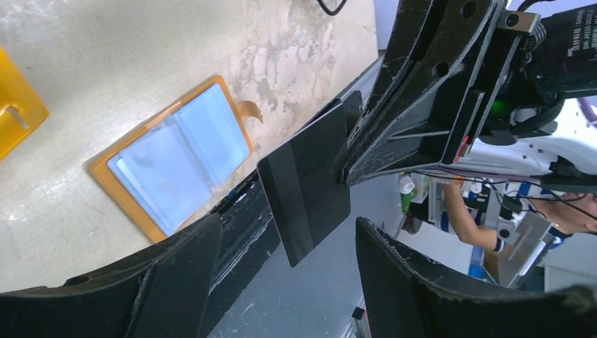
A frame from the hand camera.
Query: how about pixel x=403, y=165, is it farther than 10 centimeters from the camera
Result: Yes.
